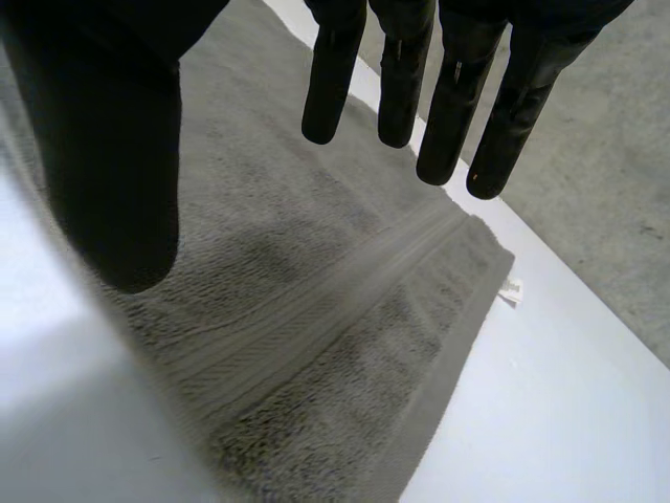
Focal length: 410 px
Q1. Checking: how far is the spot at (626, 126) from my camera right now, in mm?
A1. 538 mm.

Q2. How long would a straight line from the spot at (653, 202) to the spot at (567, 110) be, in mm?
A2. 166 mm.

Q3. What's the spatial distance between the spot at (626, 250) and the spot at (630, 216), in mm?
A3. 49 mm.

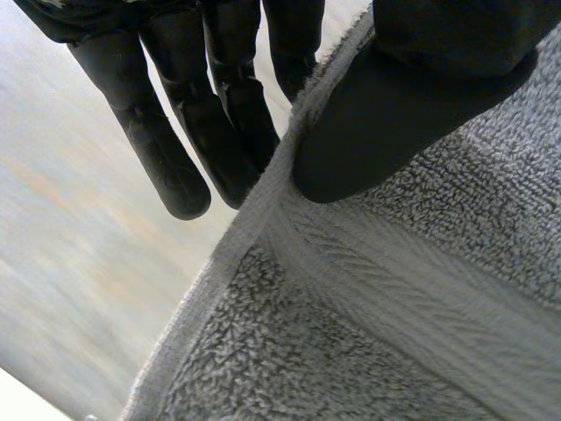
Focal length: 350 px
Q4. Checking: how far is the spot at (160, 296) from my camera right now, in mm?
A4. 529 mm.

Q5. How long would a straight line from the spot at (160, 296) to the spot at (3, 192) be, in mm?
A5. 267 mm.

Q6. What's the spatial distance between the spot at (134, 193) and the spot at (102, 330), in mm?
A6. 211 mm.

